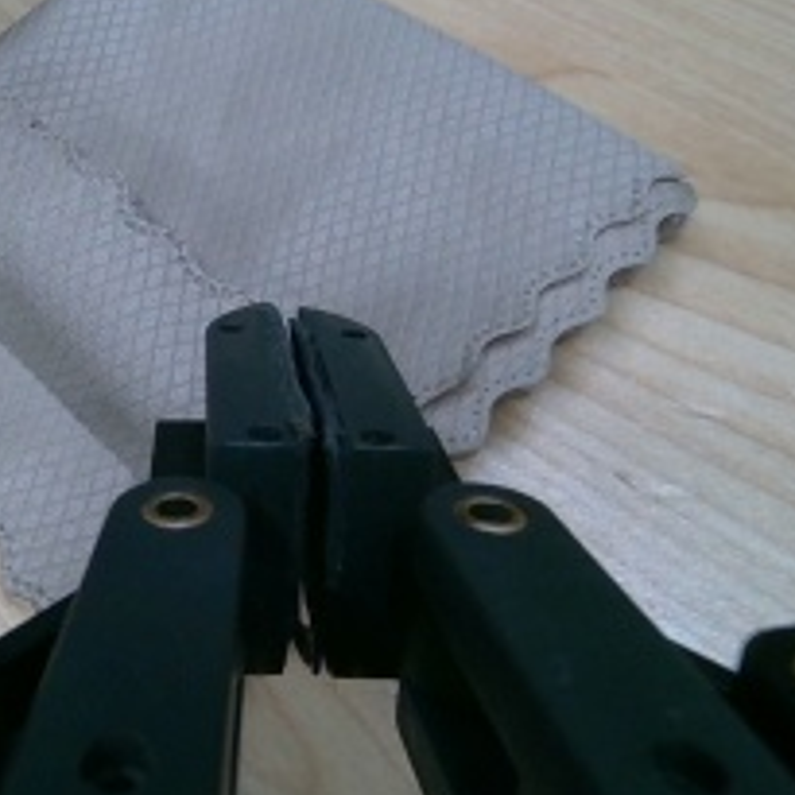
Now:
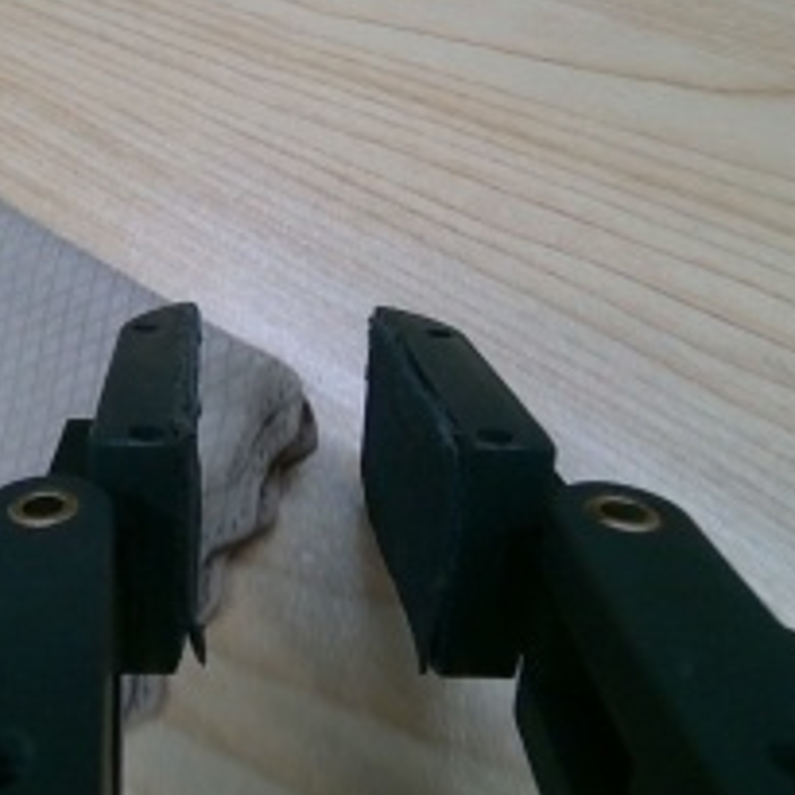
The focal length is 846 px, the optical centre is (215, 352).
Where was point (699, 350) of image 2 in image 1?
out of view
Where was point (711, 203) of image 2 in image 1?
out of view
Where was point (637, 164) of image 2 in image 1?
out of view
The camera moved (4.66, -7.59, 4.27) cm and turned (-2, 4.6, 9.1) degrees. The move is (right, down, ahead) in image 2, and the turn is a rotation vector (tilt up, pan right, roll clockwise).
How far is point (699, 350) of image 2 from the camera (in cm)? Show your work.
Same point in image 1: out of view, so can't triangulate
Depth by eye ≈ 11.9 cm
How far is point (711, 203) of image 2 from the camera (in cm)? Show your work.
Same point in image 1: out of view, so can't triangulate
Depth by eye ≈ 13.1 cm
